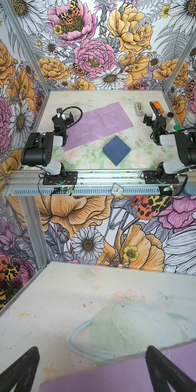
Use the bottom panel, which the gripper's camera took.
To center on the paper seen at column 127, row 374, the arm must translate right.
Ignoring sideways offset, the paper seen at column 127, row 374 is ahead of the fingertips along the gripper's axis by 3.7 cm.
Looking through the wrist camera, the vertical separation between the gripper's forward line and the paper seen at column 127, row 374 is 10.0 cm down.
